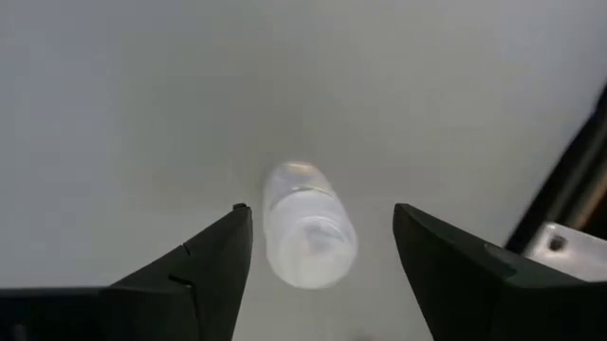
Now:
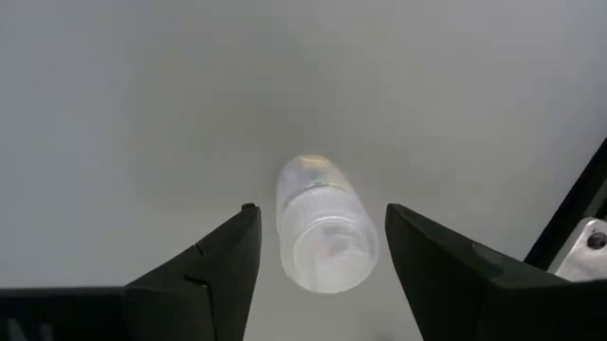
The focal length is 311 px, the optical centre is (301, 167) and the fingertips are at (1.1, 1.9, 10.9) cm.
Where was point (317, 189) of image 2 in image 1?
[301, 193]
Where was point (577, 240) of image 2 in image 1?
[538, 243]
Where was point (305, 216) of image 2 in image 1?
[291, 217]
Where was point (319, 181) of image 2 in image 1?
[304, 185]
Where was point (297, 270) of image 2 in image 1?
[282, 267]
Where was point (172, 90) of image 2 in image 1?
[167, 95]
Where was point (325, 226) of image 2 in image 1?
[308, 226]
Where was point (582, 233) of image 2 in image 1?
[544, 237]
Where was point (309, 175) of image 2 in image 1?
[295, 179]
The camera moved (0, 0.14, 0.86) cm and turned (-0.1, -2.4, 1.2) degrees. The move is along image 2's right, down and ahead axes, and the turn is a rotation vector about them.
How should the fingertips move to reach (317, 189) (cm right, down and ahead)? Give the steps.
Match in image 1: (301, 193)
Lens distortion: small
Without the rotation = (301, 193) rotated by (0.1, 2.4, -1.2) degrees = (315, 192)
Parallax in y = 192 - 189 = 3 px, too small to triangulate
Estimated depth: about 10.7 cm
Right of the camera = (x - centre x) * depth / focal length = (317 - 301) * 10.7 / 311 = 0.6 cm
Down from the camera = (y - centre y) * depth / focal length = (189 - 167) * 10.7 / 311 = 0.8 cm
Offset = (right, down, depth) - fingertips = (0.6, 0.8, 10.7) - (1.1, 1.9, 10.9) = (-0.5, -1.1, -0.2) cm
Between the fingers? maybe
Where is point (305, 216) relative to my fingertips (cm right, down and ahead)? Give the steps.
Match in image 1: (291, 217)
Lens distortion: small
Without the rotation = (291, 217) rotated by (0.1, 2.4, -1.2) degrees = (305, 216)
Parallax in x = 305 - 305 = 0 px, too small to triangulate
Estimated depth: about 9.7 cm
Right of the camera = (x - centre x) * depth / focal length = (305 - 301) * 9.7 / 311 = 0.1 cm
Down from the camera = (y - centre y) * depth / focal length = (216 - 167) * 9.7 / 311 = 1.5 cm
Offset = (right, down, depth) - fingertips = (0.1, 1.5, 9.7) - (1.1, 1.9, 10.9) = (-1.0, -0.4, -1.2) cm
Between the fingers? yes
